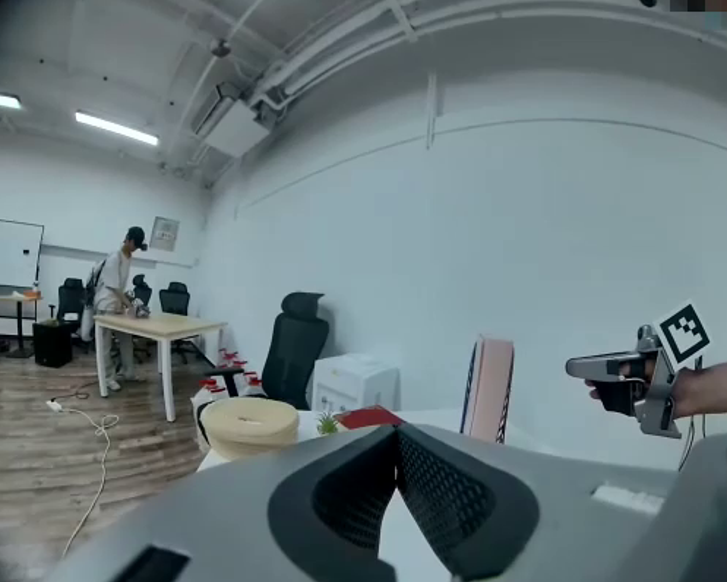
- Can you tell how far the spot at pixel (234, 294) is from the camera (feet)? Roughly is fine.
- The spot at pixel (234, 294) sits 8 feet from the camera.
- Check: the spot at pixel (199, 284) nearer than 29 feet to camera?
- Yep
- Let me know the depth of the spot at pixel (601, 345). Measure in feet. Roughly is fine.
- The distance between the lens and the spot at pixel (601, 345) is 2 feet.
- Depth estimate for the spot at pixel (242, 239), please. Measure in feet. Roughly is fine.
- In this image, the depth of the spot at pixel (242, 239) is roughly 8 feet.
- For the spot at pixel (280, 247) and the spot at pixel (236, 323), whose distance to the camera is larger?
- Depth comparison of the spot at pixel (280, 247) and the spot at pixel (236, 323): the farther is the spot at pixel (236, 323).
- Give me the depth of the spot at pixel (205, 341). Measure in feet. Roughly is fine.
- The spot at pixel (205, 341) sits 10 feet from the camera.
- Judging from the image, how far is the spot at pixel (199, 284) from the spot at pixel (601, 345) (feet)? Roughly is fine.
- From the spot at pixel (199, 284) to the spot at pixel (601, 345) it is 17 feet.
